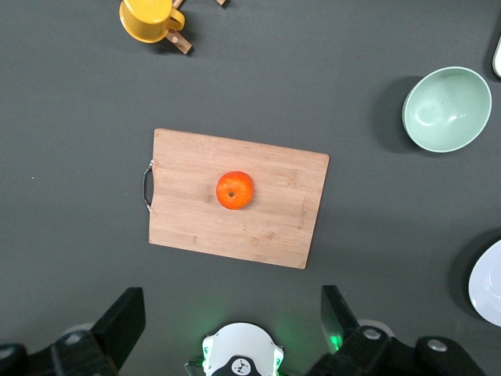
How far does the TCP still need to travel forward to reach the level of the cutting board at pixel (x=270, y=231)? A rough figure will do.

44 centimetres

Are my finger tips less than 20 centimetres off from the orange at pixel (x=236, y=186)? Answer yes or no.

no

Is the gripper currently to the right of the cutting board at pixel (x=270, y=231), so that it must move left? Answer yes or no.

no

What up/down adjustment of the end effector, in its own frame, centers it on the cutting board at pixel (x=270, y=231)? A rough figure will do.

6 centimetres down

